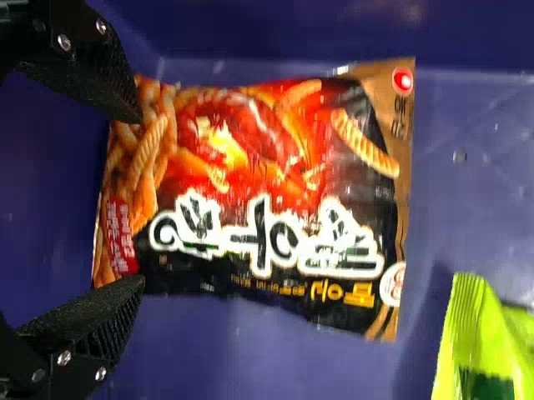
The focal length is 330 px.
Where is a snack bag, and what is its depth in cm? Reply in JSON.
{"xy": [267, 184], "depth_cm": 19.0}
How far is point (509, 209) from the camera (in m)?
0.198
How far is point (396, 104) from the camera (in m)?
0.190
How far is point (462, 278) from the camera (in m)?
0.183
